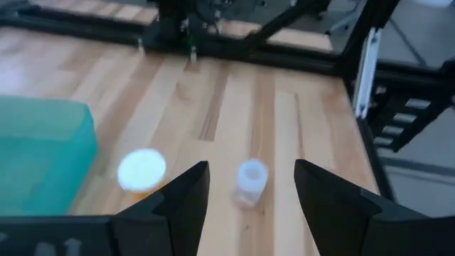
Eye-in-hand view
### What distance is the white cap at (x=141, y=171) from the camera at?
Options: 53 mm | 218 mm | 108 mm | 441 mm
218 mm

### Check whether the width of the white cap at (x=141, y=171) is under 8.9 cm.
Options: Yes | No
Yes

